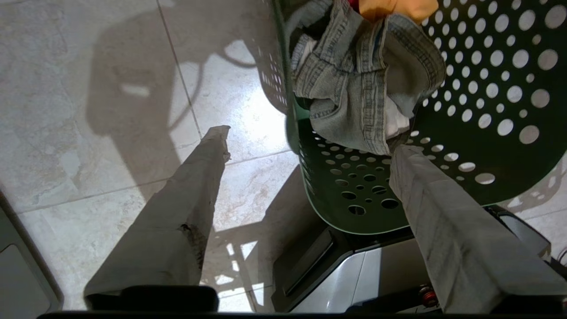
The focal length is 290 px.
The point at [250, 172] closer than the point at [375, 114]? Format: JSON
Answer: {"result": false}
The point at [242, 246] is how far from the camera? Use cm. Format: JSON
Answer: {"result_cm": 70.2}
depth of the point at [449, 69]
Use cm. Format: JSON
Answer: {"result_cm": 40.1}
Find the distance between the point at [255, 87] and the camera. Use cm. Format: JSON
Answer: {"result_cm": 59.5}
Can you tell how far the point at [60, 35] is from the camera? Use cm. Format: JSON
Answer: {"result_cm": 54.0}
